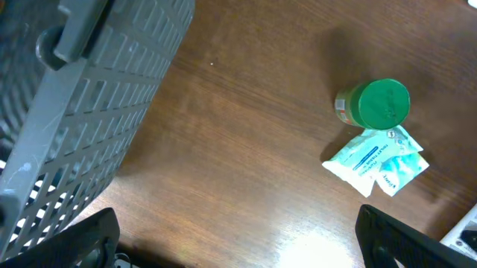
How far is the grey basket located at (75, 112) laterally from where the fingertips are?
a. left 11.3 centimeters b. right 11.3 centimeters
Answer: a
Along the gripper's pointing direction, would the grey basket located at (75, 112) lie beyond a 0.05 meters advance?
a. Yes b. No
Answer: a
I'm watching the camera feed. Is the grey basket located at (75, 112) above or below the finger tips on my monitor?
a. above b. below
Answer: a
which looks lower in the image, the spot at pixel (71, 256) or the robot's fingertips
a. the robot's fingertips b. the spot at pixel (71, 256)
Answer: b
